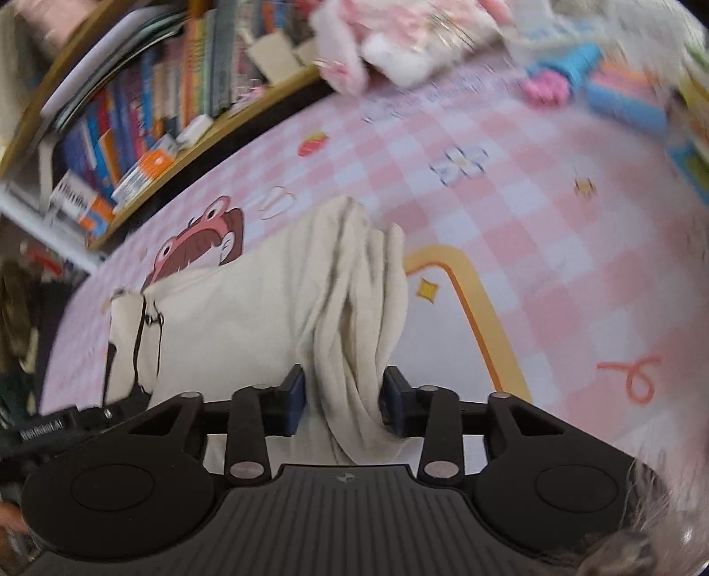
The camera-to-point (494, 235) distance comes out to 18.0 cm.
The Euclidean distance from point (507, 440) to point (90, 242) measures 77.1 cm.
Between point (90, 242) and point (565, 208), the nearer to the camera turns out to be point (565, 208).
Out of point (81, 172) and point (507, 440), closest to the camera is point (507, 440).
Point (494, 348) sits 15.1 cm from the camera.
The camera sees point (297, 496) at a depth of 4.9 cm.
